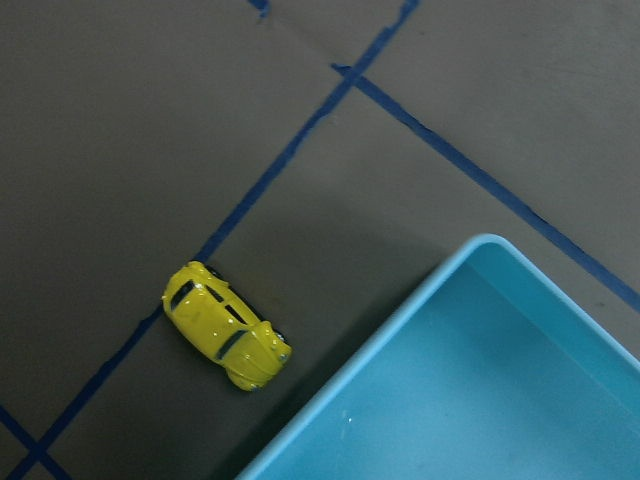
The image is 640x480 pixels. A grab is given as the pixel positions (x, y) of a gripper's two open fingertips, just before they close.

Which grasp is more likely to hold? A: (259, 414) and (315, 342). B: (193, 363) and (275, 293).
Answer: B

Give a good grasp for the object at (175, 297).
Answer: [[196, 352], [257, 293]]

